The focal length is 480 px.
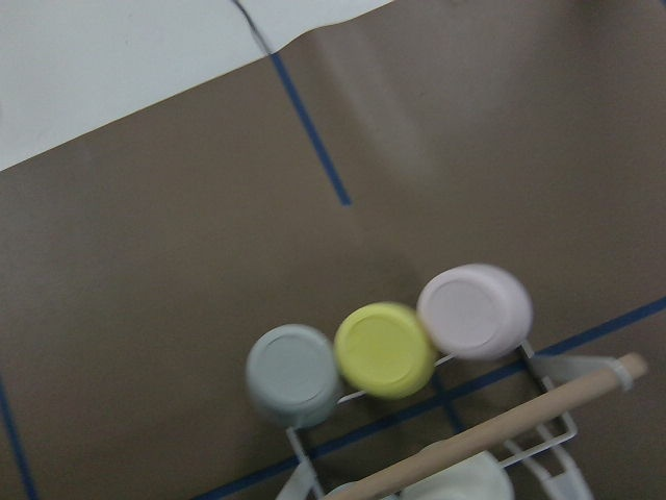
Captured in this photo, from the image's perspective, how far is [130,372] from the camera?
18.52 inches

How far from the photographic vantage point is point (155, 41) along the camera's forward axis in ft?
1.961

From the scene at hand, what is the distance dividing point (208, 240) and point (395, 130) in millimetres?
223

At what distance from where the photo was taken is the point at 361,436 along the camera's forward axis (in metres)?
0.440

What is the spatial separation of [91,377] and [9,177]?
24.3 cm

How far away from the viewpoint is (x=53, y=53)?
0.623 meters

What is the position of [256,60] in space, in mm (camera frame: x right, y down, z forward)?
(-85, -212, 534)

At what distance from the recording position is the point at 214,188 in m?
0.505

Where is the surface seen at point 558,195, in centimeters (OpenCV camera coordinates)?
(21.9, -5.6, 47.2)

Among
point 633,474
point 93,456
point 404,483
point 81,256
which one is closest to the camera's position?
point 404,483

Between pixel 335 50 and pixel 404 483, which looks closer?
pixel 404 483

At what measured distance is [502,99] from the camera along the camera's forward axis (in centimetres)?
49.9

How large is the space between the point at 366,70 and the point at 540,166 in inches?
8.11

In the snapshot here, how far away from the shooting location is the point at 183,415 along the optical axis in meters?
0.457

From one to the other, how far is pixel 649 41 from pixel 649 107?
0.254 feet

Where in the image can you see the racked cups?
(383,351)

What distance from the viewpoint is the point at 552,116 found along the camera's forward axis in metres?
0.491

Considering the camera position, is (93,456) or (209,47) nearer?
(93,456)
